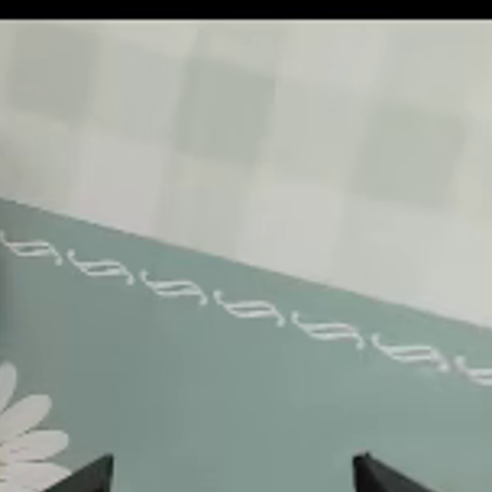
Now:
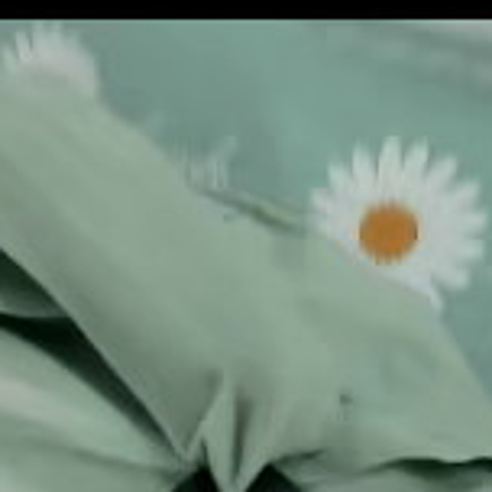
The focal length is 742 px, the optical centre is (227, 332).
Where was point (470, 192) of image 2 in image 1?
[50, 411]
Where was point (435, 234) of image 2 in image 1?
[17, 467]
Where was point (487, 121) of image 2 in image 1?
[53, 320]
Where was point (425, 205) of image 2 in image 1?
out of view
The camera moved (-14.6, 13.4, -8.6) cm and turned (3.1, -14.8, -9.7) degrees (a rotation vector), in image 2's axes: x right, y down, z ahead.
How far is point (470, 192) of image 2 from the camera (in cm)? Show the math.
In image 1: (50, 411)
Lens distortion: small
Without the rotation = (50, 411) rotated by (-3.1, 14.8, 9.7) degrees = (230, 435)
Shift in y = 435 − 192 = 243 px
Pixels from centre = 435 − 332 = 103 px
Depth = (focal length × move down − pixels from centre × move ahead) / shift = (742 × 13.4 − 103 × (-8.6)) / 243 = (9942.8 − (-885.8)) / 243 = 10828.6 / 243 = 44.6 cm
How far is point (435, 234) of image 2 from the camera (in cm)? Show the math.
In image 1: (17, 467)
Lens distortion: small
Without the rotation = (17, 467) rotated by (-3.1, 14.8, 9.7) degrees = (190, 482)
Shift in y = 482 − 234 = 248 px
Pixels from centre = 482 − 332 = 150 px
Depth = (focal length × move down − pixels from centre × move ahead) / shift = (742 × 13.4 − 150 × (-8.6)) / 248 = (9942.8 − (-1290)) / 248 = 11232.8 / 248 = 45.3 cm
